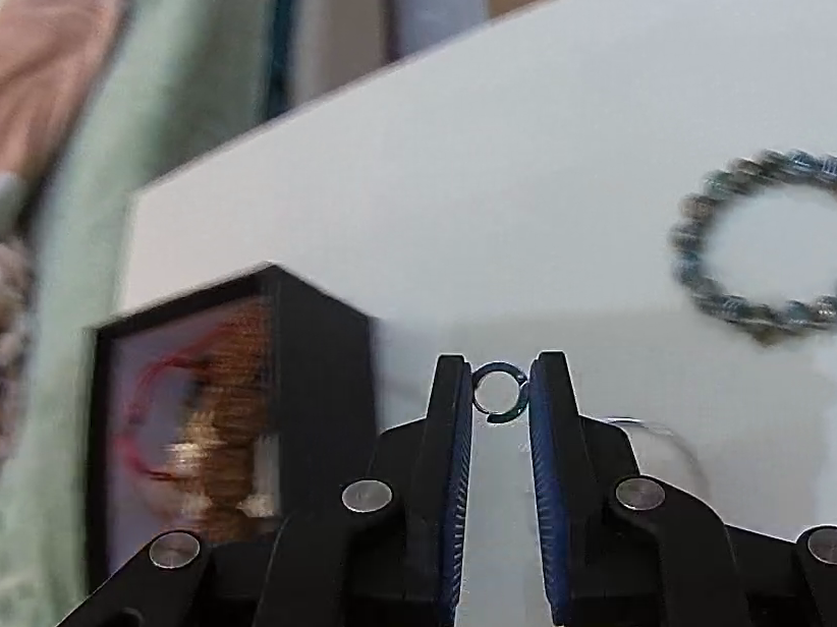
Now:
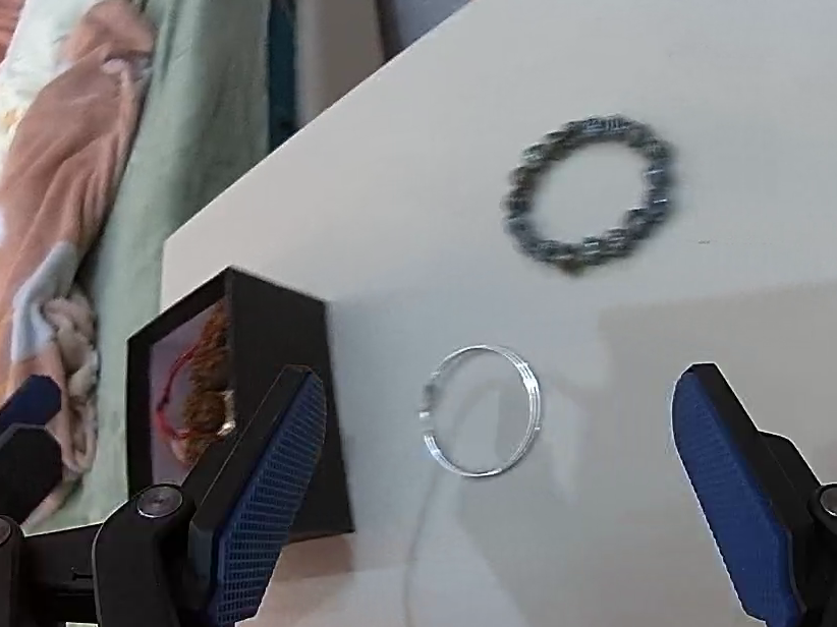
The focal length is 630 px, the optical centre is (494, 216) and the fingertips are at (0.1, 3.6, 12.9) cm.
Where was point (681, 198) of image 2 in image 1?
out of view
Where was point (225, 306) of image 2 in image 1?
[262, 316]
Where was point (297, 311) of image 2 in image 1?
[342, 329]
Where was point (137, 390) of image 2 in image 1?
[101, 397]
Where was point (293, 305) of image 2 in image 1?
[338, 320]
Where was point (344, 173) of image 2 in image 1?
[410, 154]
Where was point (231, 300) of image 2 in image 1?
[275, 311]
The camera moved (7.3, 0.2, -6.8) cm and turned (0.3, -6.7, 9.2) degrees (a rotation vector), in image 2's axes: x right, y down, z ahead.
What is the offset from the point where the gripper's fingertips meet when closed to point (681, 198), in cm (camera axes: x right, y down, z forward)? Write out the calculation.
Same point in image 1: out of view, so can't triangulate
Estimated depth ≈ 21.0 cm
Right of the camera ≈ 6.4 cm
Down from the camera ≈ -0.6 cm
From the fingertips = (right, down, depth) - fingertips = (6.4, -0.6, 21.0) - (0.1, 3.6, 12.9) = (6.3, -4.2, 8.1) cm
Would closing now pinch that exact spot? no
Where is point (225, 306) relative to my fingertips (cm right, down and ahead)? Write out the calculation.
Same point in image 1: (262, 316)
Lens distortion: too large to triangulate
Estimated depth ≈ 24.8 cm
Right of the camera ≈ -11.4 cm
Down from the camera ≈ 3.8 cm
From the fingertips = (right, down, depth) - fingertips = (-11.4, 3.8, 24.8) - (0.1, 3.6, 12.9) = (-11.5, 0.2, 11.9) cm
Would closing now pinch that exact spot? no
